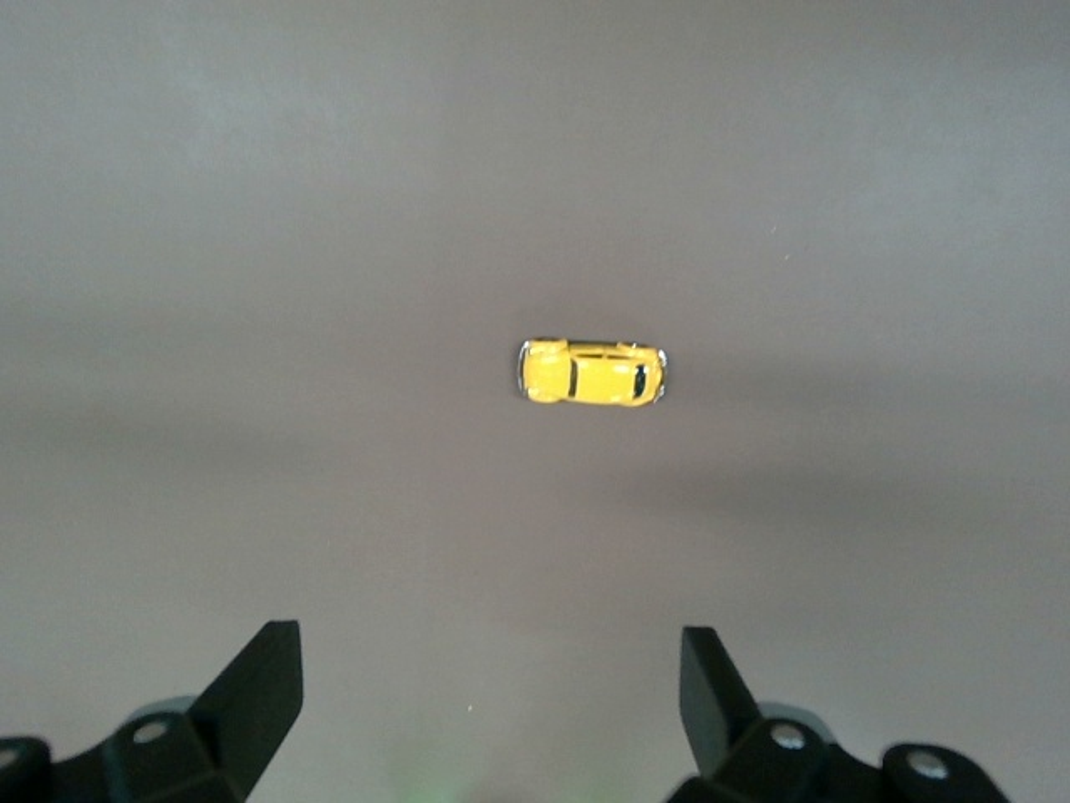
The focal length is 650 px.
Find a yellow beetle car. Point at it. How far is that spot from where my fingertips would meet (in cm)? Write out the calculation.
Where the fingertips would meet: pixel (496, 639), depth ≈ 16.4 cm
Yellow beetle car: pixel (589, 372), depth ≈ 47.4 cm
Ahead = object depth - fingertip depth = 47.4 - 16.4 = 31.0 cm
Right of the fingertips ≈ 4.7 cm
Down from the fingertips ≈ -8.3 cm
Total distance = √(ahead² + right² + down²) = √(31.0² + 4.7² + (-8.3)²) = 32.4 cm
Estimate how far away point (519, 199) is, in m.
0.475
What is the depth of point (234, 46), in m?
0.448
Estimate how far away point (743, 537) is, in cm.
54.6
